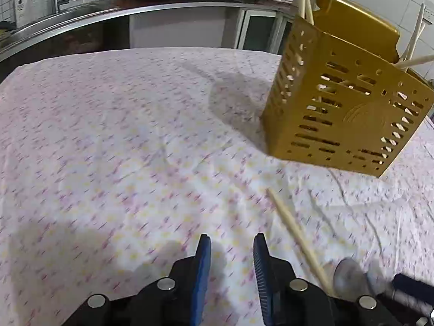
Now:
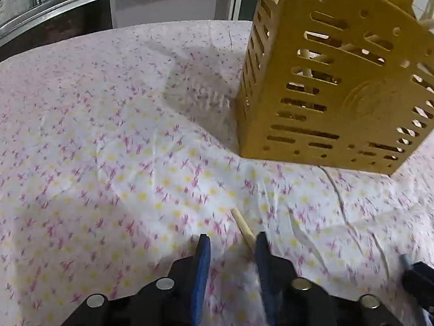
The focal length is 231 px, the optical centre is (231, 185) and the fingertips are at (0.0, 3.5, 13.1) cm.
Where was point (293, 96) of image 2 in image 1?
[310, 114]
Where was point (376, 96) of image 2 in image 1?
[365, 115]
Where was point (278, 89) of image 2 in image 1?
[300, 109]
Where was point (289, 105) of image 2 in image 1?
[307, 121]
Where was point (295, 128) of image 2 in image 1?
[310, 137]
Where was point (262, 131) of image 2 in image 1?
[287, 138]
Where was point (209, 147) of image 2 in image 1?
[249, 147]
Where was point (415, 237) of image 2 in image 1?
[398, 221]
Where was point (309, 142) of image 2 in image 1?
[319, 148]
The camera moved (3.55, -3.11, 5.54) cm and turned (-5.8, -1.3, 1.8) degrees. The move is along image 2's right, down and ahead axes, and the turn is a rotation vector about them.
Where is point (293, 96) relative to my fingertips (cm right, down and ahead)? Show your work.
Same point in image 1: (310, 114)
Lens distortion: too large to triangulate
Depth by eye: about 11.6 cm
Right of the camera: about 3.4 cm
Down from the camera: about -4.9 cm
From the fingertips = (right, down, depth) - fingertips = (3.4, -4.9, 11.6) - (0.0, 3.5, 13.1) = (3.4, -8.4, -1.5) cm
If I closed now, would that point be between the fingertips? no
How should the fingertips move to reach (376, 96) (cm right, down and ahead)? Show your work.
Same point in image 1: (365, 115)
Lens distortion: noticeable, but triangulation still works here
Corrected for the turn = (365, 115) rotated by (5.8, 1.3, -1.8) degrees = (375, 83)
Shift in y = 83 - 96 = -13 px
Pixels from centre = 83 - 185 = -102 px
Depth = (focal length * move down - pixels from centre * move ahead) / shift = (231 * (-3.11) - (-102) * 5.54) / (-13) = (-718.41 - (-565.08)) / (-13) = -153.33 / (-13) = 11.8 cm
Right of the camera: about 9.3 cm
Down from the camera: about -5.7 cm
From the fingertips = (right, down, depth) - fingertips = (9.3, -5.7, 11.8) - (0.0, 3.5, 13.1) = (9.3, -9.2, -1.3) cm
If I closed now, would that point be between the fingertips? no
